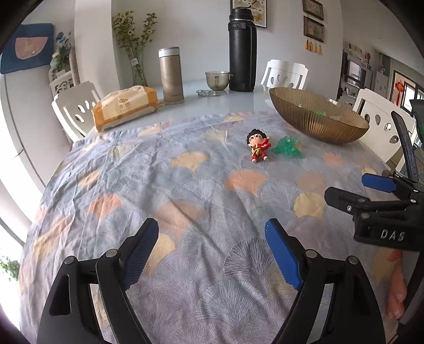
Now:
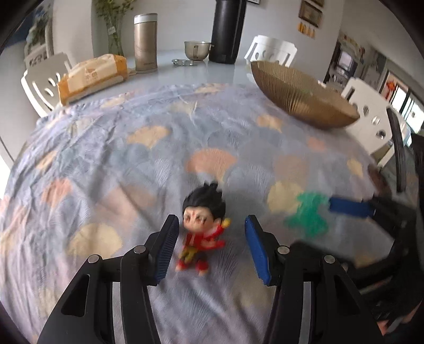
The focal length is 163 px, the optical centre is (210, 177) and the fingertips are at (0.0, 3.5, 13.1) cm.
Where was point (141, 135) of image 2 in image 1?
[183, 160]
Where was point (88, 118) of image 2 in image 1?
[129, 144]
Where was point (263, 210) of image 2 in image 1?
[291, 217]
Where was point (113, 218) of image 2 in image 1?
[166, 227]
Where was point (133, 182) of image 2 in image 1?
[181, 198]
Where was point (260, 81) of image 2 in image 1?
[279, 107]
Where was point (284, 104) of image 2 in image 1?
[301, 127]
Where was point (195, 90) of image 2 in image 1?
[223, 120]
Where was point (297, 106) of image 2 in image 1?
[313, 127]
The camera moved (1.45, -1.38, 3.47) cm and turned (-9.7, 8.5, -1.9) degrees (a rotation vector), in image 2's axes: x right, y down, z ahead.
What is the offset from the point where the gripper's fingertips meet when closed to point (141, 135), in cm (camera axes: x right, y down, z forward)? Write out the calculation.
Match in image 1: (183, 160)
Lens distortion: too large to triangulate
Estimated depth ≈ 19.3 cm
Right of the camera ≈ -8.9 cm
Down from the camera ≈ -5.4 cm
From the fingertips = (right, down, depth) − fingertips = (-8.9, -5.4, 19.3) − (0.0, 3.5, 13.1) = (-8.9, -8.9, 6.2) cm
Would closing now pinch that exact spot? no
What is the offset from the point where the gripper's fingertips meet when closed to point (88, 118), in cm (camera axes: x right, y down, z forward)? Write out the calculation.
Match in image 1: (129, 144)
Lens distortion: too large to triangulate
Estimated depth ≈ 21.3 cm
Right of the camera ≈ -21.1 cm
Down from the camera ≈ -10.3 cm
From the fingertips = (right, down, depth) − fingertips = (-21.1, -10.3, 21.3) − (0.0, 3.5, 13.1) = (-21.1, -13.8, 8.2) cm
Would closing now pinch that exact spot? no
